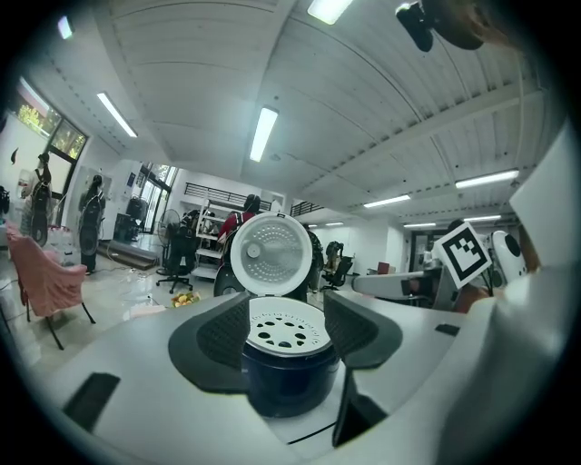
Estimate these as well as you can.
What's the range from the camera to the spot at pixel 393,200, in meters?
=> 2.756 meters
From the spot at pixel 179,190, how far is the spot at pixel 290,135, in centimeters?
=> 555.4 centimeters
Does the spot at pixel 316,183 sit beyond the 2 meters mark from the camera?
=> yes
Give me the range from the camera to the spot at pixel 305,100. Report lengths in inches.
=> 52.1 inches
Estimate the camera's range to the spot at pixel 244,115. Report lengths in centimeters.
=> 162.2 centimeters
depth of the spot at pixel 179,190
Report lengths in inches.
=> 192.2 inches
